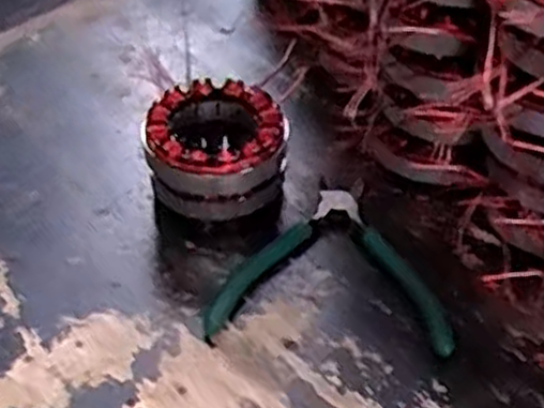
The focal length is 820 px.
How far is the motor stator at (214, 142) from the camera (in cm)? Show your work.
Edge pixels: (141, 141), (288, 141)
Physical size parallel to the image plane ≈ 9.4 cm
Apparent size = 288 - 141 = 147 px
Depth = focal length · physical size / apparent size = 820 · 9.4 / 147 = 52.4 cm
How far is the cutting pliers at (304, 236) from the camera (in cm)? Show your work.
Edge pixels: (201, 319), (455, 339)
Physical size parallel to the image plane ≈ 15.7 cm
Apparent size = √((455 - 201)² + (339 - 319)²) = 255 px
Depth = focal length · physical size / apparent size = 820 · 15.7 / 255 = 50.5 cm
